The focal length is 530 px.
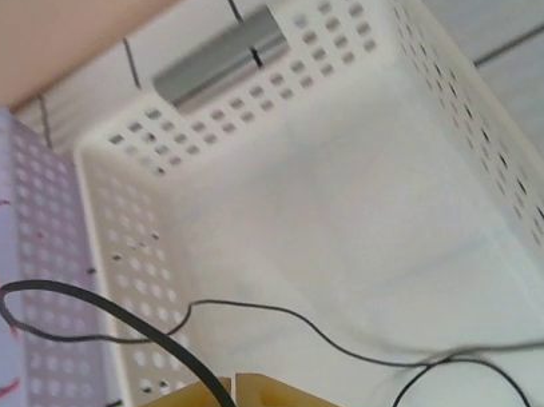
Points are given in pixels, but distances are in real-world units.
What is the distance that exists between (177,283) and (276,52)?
15.5 cm

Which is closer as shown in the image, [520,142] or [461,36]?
[520,142]

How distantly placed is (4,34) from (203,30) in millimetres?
170

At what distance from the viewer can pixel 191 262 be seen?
34.8 cm

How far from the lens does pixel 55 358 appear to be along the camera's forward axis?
30.5cm

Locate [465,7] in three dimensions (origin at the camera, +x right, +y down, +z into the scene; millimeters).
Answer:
(121, -123, 344)

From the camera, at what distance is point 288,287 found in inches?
12.54

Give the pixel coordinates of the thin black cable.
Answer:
[122,312]

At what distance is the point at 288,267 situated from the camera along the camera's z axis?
323 mm

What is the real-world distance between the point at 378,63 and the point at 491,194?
109 mm

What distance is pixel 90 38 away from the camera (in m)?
0.46

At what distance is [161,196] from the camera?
369mm

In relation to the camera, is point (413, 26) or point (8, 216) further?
point (8, 216)

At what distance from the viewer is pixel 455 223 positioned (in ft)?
0.97

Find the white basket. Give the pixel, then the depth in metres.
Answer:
(397, 32), 0.318 metres

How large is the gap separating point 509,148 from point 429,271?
0.283 feet

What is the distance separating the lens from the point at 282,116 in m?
0.35

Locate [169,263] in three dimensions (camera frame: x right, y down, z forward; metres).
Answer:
(-0.067, 0.039, 0.339)

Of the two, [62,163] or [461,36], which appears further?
[62,163]
